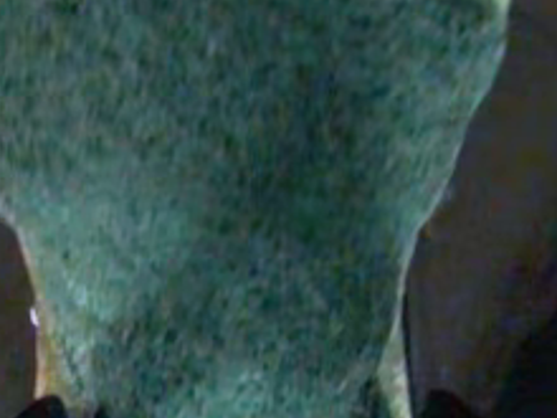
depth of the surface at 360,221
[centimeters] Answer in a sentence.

In camera coordinates, the surface at 360,221 has a depth of 8.4 cm.

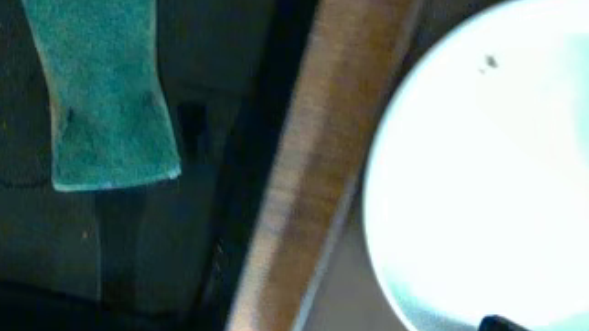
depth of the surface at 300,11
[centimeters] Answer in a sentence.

In camera coordinates, the surface at 300,11 has a depth of 25.8 cm.

